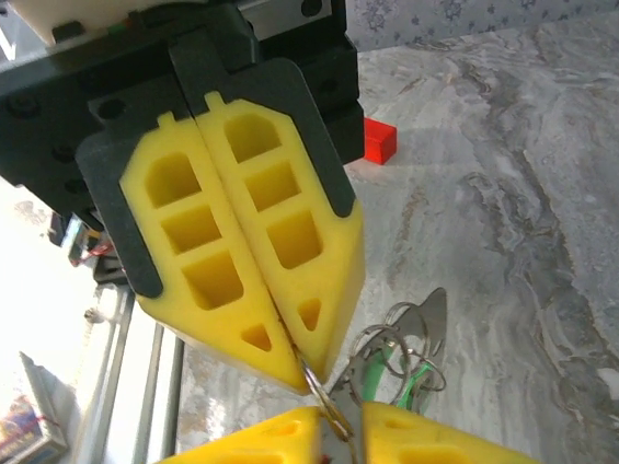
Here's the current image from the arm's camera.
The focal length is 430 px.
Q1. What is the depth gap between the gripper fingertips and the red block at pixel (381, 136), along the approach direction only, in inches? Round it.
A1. about 15 inches

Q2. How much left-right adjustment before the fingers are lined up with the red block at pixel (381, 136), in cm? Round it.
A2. right: 4 centimeters

